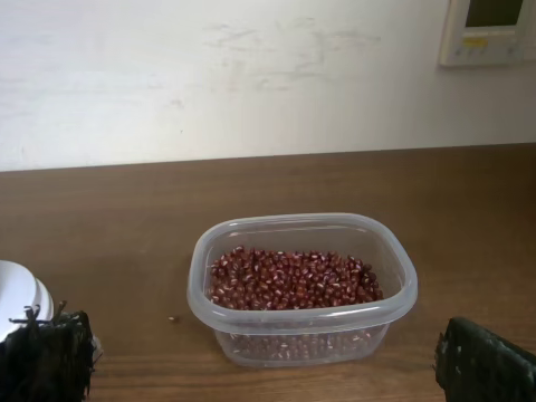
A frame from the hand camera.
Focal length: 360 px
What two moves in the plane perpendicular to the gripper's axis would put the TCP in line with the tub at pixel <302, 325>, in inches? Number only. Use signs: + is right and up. [0.7, -3.6]
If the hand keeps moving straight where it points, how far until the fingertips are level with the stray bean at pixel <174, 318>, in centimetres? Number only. 17.5
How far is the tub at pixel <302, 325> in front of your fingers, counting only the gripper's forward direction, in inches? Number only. 3.9
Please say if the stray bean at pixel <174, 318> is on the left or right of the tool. left
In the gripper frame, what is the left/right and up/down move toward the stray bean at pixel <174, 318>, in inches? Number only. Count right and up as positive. [-3.4, -6.2]
